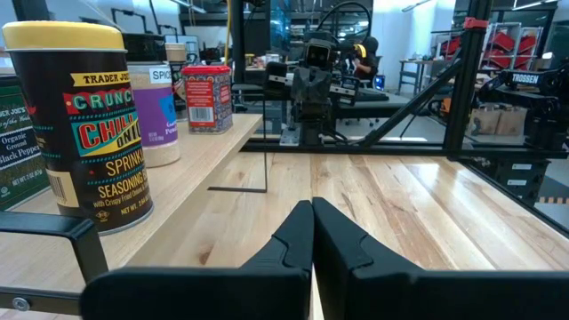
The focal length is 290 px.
The yellow lid at x=28, y=35 lies roughly 14.9 centimeters from the fingertips.
